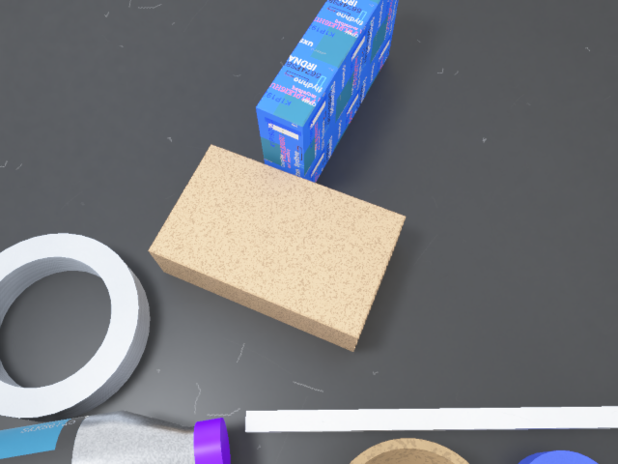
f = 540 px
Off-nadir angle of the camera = 24°
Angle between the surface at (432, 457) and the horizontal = 69°
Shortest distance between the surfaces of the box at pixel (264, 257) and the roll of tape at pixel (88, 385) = 0.016 meters
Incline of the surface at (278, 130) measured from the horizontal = 90°
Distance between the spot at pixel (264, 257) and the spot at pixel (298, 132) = 0.072 meters
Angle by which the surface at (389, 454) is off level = 68°
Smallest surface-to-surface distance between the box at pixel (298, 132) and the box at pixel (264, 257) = 0.003 meters
